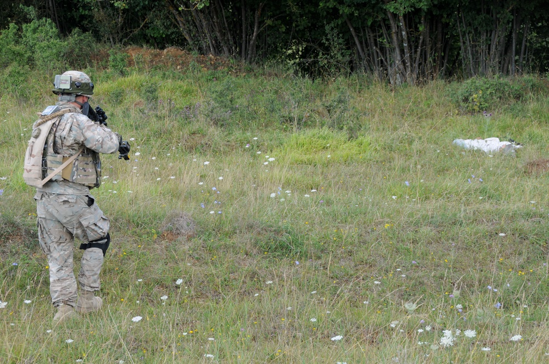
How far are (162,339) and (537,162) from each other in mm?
7890

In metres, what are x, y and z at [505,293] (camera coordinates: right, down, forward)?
(1.84, 0.88, 9.12)

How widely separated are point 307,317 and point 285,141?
792 centimetres

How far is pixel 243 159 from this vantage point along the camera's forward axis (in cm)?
1487

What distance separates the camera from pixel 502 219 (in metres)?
11.2

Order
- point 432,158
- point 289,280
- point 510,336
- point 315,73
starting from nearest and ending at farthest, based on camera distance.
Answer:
point 510,336, point 289,280, point 432,158, point 315,73

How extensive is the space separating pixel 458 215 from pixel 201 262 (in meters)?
2.86

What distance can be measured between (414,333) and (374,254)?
259 cm

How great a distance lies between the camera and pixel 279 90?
20.2 meters

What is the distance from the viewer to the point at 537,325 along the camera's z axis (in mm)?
8211

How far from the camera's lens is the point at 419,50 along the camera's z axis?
75.4ft

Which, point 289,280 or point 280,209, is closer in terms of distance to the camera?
point 289,280

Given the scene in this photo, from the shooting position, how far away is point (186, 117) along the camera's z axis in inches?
690

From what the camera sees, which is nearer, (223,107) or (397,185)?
(397,185)

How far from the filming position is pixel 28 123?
1700cm

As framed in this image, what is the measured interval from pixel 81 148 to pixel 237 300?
176cm

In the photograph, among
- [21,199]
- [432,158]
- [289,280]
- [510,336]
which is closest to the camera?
[510,336]

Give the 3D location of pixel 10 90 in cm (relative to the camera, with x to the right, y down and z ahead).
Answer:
(-446, -156, 1939)

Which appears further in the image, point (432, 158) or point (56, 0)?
point (56, 0)

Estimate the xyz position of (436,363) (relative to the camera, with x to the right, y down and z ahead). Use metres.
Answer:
(0.95, 1.07, 6.75)

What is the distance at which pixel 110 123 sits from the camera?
677 inches

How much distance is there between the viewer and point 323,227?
36.4 ft

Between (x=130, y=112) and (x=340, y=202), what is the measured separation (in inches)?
258
